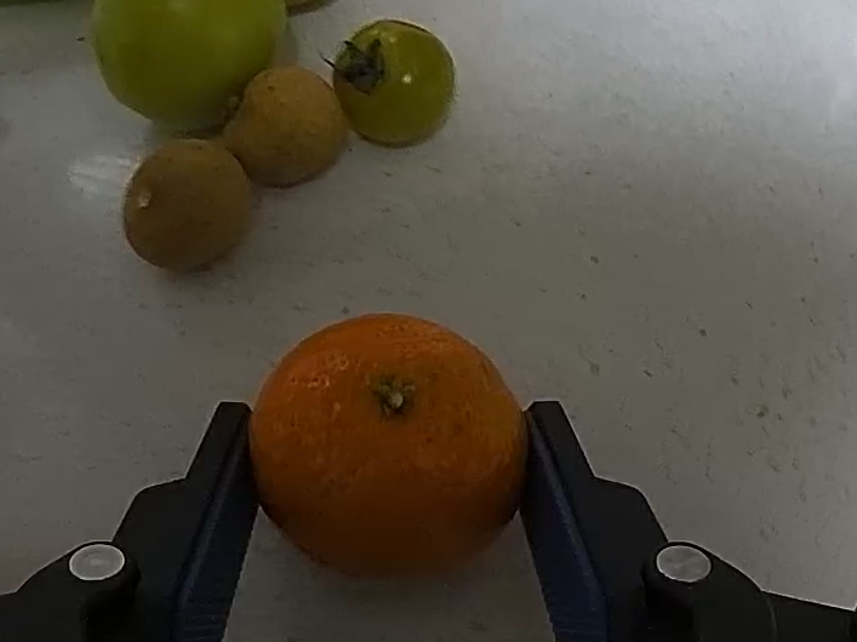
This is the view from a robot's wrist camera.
(1) Compute the depth of the dimpled orange at <387, 454> in camera coordinates. Answer in centimeters.
Solution: 9.4
(2) What's the grasp width for the dimpled orange at <387, 454>, in centimeters?
Solution: 3.9
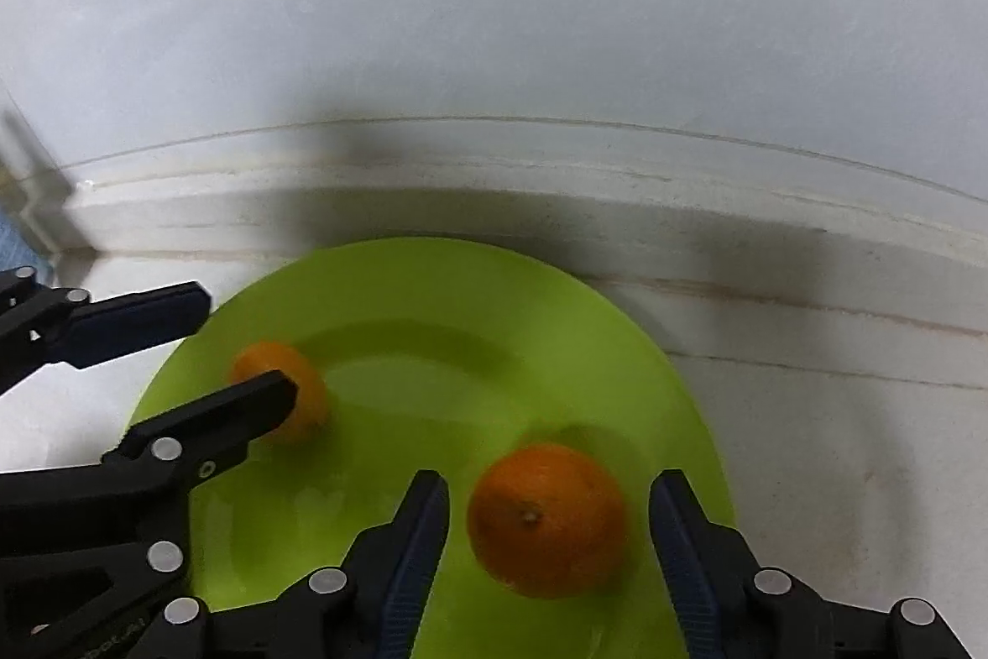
(3) Compute the depth of the white counter at <920, 480> in camera coordinates. Answer in centimeters.
Solution: 15.3
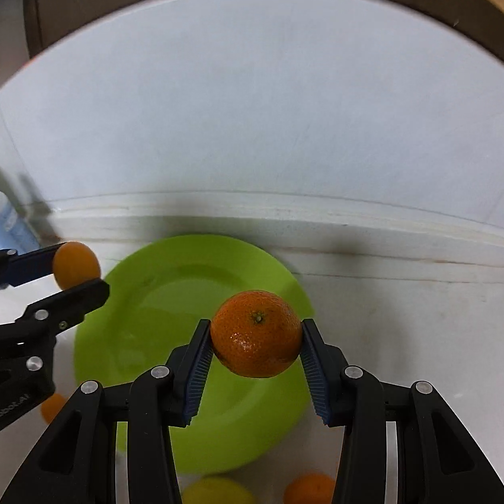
(4) Compute the depth of the green plate at <172, 296> in camera coordinates. Answer in centimeters.
Solution: 22.4
